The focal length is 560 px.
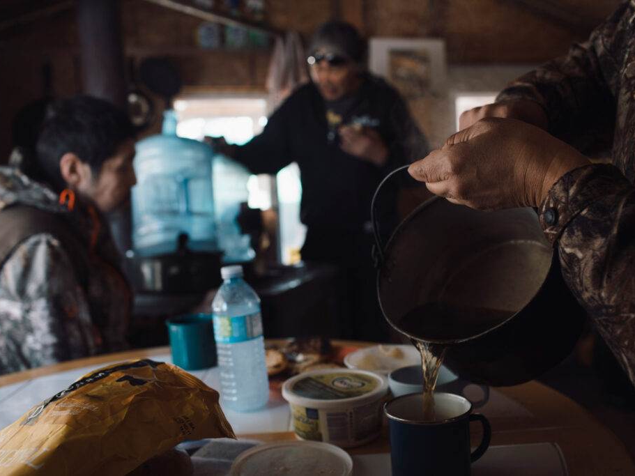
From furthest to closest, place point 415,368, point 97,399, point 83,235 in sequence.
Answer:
point 83,235, point 415,368, point 97,399

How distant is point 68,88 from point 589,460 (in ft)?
17.0

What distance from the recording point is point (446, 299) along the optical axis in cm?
103

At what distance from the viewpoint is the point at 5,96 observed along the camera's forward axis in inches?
190

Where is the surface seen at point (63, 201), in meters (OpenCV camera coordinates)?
(-0.79, -0.12, 1.74)

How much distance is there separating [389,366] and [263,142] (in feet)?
6.63

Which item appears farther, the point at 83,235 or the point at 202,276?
the point at 202,276

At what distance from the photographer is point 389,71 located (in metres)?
5.15

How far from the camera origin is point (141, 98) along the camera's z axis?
4.83 m

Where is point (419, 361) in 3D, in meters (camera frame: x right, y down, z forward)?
(0.22, 0.27, 1.20)

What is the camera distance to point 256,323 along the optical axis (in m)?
1.15

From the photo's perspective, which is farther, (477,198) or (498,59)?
(498,59)

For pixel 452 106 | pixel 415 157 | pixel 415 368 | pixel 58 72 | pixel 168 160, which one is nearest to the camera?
pixel 415 368

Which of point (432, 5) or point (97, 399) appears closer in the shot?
point (97, 399)

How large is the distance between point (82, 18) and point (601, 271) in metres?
3.35

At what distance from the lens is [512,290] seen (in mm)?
989

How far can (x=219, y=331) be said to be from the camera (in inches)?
44.8

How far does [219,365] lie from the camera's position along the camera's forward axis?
3.85 ft

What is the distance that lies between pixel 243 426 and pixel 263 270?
4.70ft

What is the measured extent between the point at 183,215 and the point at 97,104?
149cm

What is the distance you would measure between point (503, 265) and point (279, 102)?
158 inches

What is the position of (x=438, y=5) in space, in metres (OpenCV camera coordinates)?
(1.23, -2.36, 5.62)

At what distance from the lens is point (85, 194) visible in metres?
1.86
